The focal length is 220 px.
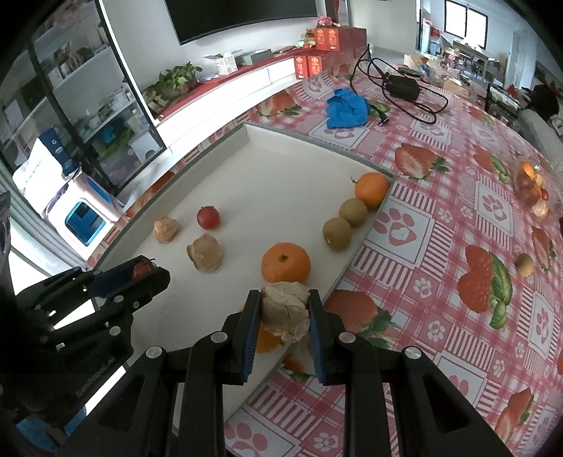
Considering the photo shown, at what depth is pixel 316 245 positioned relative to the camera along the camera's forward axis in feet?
0.621

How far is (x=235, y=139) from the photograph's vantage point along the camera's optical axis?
0.865 feet

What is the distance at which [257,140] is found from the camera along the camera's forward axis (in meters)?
0.270

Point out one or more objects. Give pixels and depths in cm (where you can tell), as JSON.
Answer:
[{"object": "small yellow fruit", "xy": [524, 264]}, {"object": "tan papery husk fruit", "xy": [285, 311], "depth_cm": 10.3}, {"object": "red patterned tablecloth", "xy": [440, 211], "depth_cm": 19.2}]

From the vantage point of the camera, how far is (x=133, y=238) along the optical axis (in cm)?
20.8

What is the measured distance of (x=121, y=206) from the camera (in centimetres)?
107.6

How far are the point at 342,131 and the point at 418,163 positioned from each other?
120 millimetres

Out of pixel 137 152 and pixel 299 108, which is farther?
pixel 137 152

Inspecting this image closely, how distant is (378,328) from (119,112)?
158.3 centimetres

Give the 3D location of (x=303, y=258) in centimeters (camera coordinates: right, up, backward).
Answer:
(1.4, -1.4, -15.7)

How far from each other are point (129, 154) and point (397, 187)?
1.540m

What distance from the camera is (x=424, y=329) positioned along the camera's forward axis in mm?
140

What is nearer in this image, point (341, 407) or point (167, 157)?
point (341, 407)

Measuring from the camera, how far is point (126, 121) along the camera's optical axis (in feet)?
3.186

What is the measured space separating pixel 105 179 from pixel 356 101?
1479 mm

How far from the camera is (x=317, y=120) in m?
0.309

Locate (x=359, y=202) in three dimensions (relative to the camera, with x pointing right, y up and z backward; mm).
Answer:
(68, 33, -183)

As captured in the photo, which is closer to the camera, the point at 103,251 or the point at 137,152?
the point at 103,251
